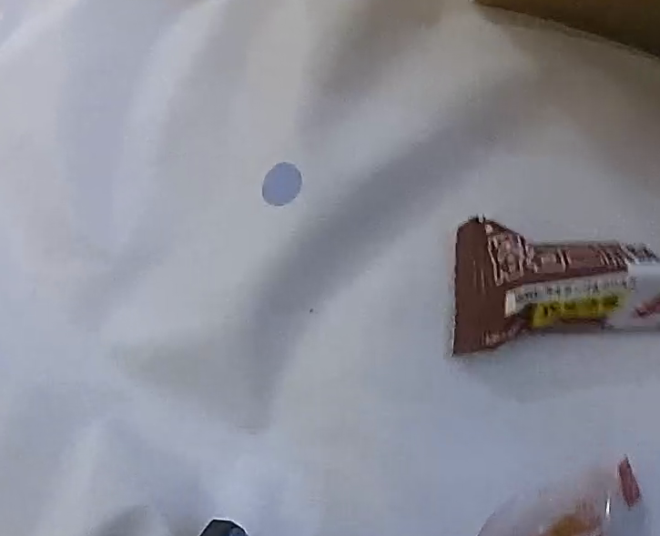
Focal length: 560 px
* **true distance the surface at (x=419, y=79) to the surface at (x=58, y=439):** 5 in
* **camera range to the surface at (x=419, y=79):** 5 in
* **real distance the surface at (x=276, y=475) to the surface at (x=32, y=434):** 3 in
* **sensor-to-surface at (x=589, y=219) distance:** 5 in
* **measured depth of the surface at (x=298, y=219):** 5 in
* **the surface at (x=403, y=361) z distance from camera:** 5 in
